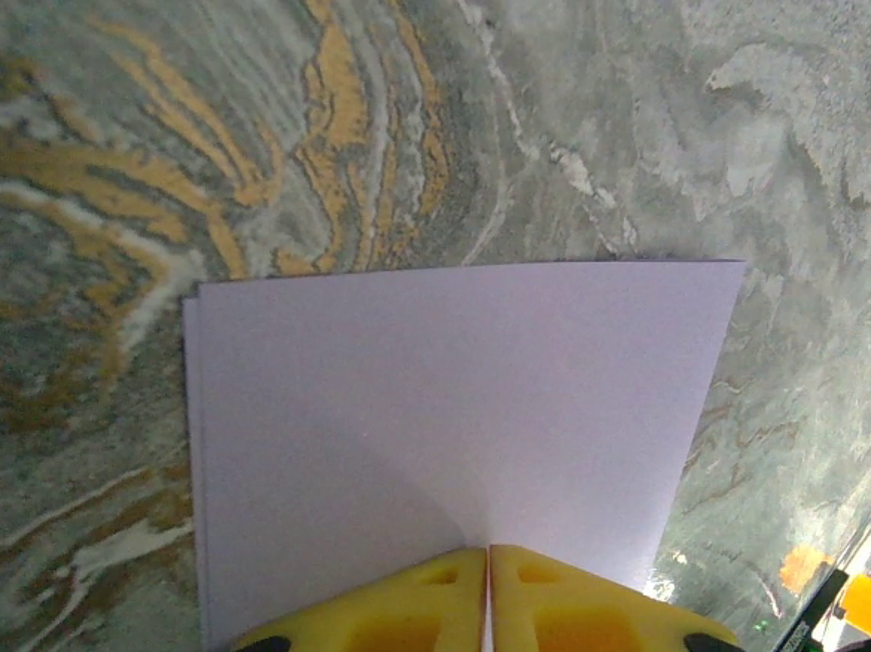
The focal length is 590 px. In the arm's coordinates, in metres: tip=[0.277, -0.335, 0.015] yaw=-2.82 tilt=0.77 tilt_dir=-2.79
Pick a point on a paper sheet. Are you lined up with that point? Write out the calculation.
Paper sheet: pixel (439, 404)
Spot straight below the gripper: (479, 574)
Error right in the picture ≈ -0.008 m
Error up in the picture ≈ 0.034 m
Picture right, in the arm's axes = (cos(yaw), sin(yaw)) = (cos(-2.82), sin(-2.82)) = (-0.949, -0.316)
Picture up, in the arm's axes = (-sin(yaw), cos(yaw)) = (0.316, -0.949)
Move = error right × picture right + error up × picture up = -0.008 × (-0.949, -0.316) + 0.034 × (0.316, -0.949) = (0.018, -0.030) m
Target = tip + move = (0.277, -0.335) + (0.018, -0.030) = (0.295, -0.365) m
Distance to move = √(0.018² + (-0.030)²) = 0.035 m
Lined up (within 0.02 m)? 0.035 ≥ 0.02, so no
